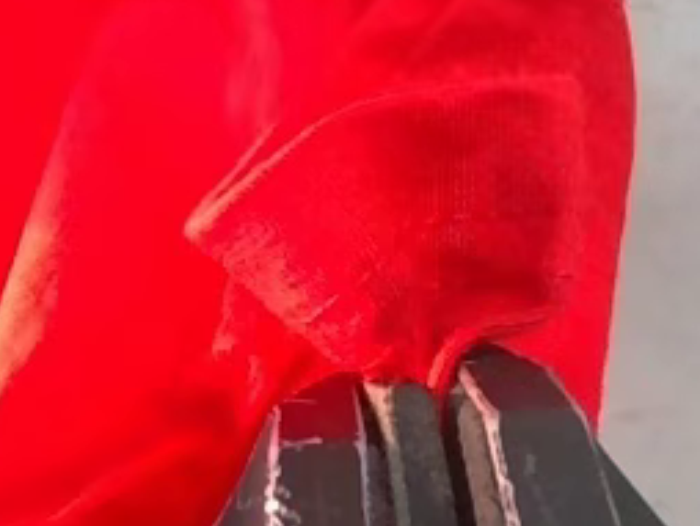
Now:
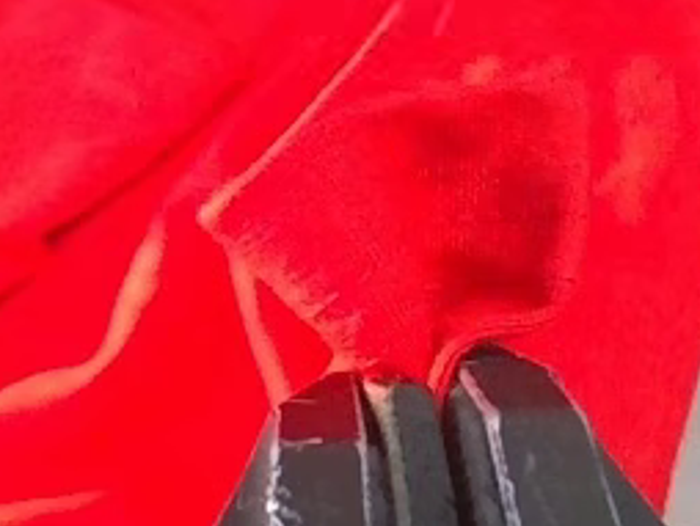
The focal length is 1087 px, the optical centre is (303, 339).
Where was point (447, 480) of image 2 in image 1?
on the gripper
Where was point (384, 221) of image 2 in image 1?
moved
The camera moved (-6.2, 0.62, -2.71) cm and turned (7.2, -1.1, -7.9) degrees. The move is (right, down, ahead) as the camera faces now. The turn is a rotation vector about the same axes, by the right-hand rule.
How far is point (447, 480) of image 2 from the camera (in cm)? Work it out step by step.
Same point in image 1: it moves with the camera, so can't triangulate
Depth ~ 7.5 cm
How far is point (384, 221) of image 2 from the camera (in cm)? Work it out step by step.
Same point in image 1: it moved, so can't triangulate
Depth ~ 9.4 cm
